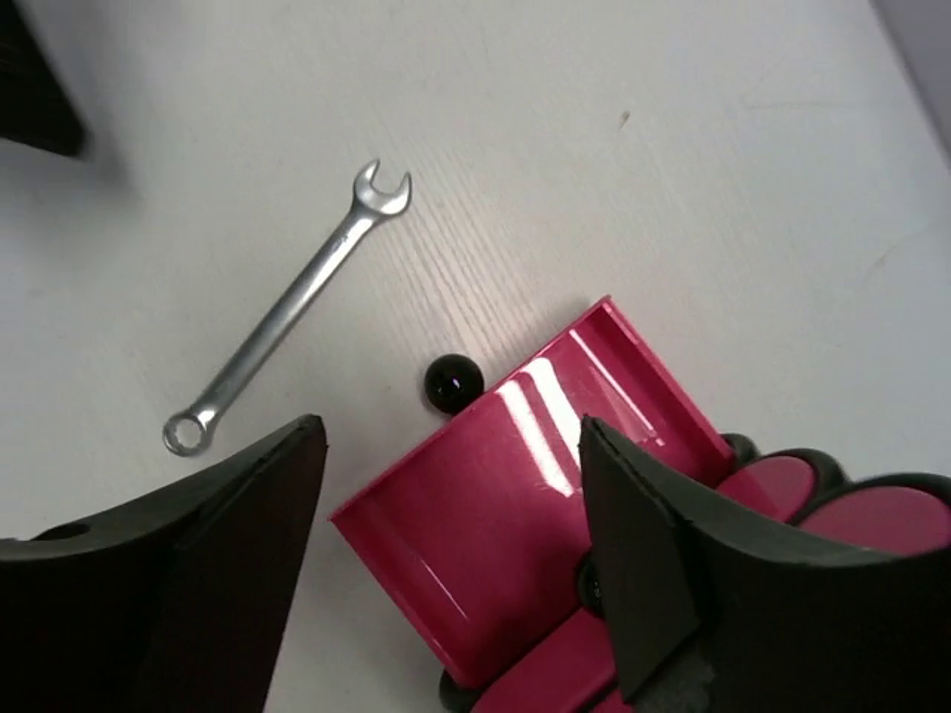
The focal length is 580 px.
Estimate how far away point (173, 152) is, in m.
0.306
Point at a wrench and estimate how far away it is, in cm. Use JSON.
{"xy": [189, 430], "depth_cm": 30.4}
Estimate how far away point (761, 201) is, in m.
0.333
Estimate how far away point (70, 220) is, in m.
0.301
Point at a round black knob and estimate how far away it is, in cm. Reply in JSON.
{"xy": [453, 382], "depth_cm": 28.4}
